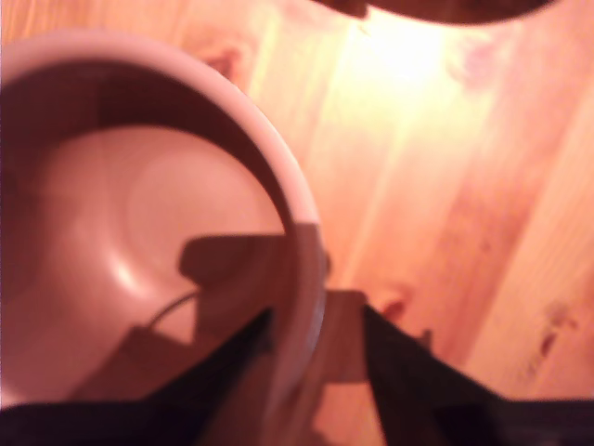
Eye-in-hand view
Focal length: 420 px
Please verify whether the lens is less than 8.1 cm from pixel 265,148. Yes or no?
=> No
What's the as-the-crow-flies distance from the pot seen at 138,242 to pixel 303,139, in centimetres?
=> Roughly 12.4 cm.
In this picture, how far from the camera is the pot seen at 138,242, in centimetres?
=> Looks like 26.9 cm.
